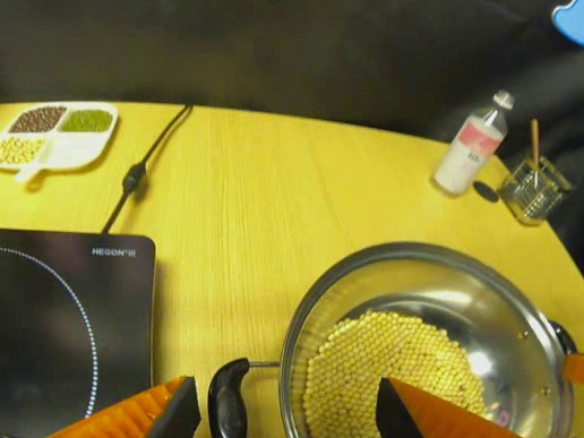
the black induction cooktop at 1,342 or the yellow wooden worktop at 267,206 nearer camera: The black induction cooktop
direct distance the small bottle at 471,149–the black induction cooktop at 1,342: 0.550 m
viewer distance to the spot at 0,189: 0.308 m
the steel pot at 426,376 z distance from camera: 0.268 m
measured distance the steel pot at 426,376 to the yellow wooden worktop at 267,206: 0.251 m
